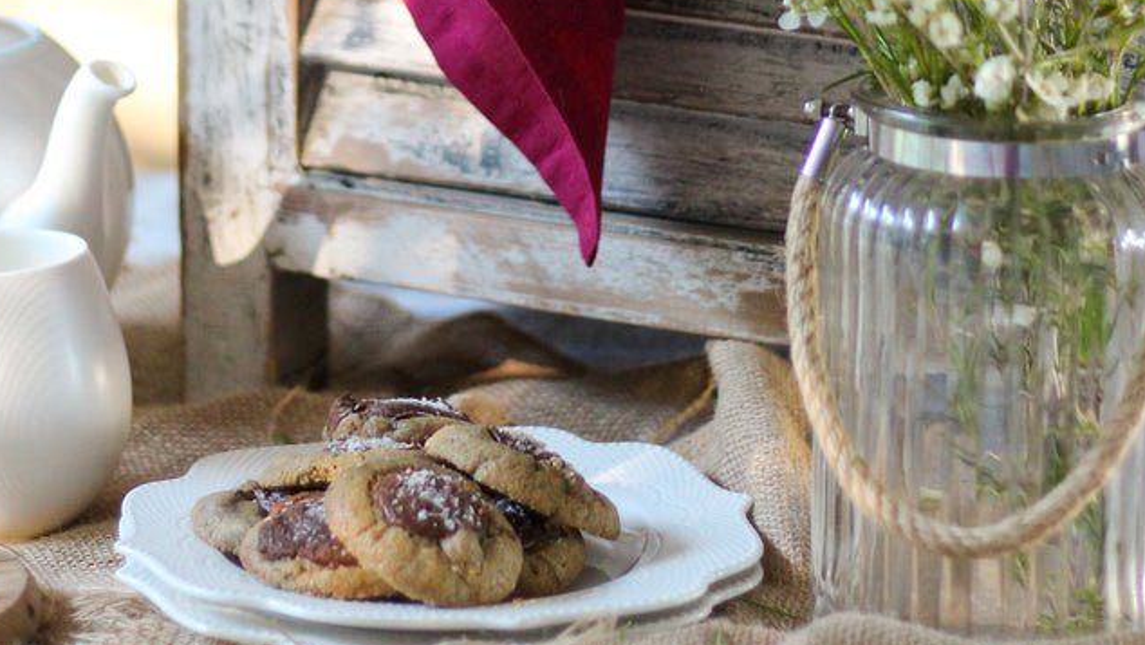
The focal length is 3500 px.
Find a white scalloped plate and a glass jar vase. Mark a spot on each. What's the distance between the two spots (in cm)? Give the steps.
White scalloped plate: pixel (363, 638), depth: about 108.8 cm
Glass jar vase: pixel (996, 367), depth: about 107.1 cm
Offset across the image: about 21.3 cm
Depth offset = 108.8 - 107.1 = 1.7 cm
Total distance = sqrt(offset across the image^2 + depth offset^2) = sqrt(21.3^2 + 1.7^2) = 21.4 cm
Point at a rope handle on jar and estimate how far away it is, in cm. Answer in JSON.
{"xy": [1077, 477], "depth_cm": 104.5}
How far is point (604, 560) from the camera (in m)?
1.14
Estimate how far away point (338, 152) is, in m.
1.35
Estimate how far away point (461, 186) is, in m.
1.34
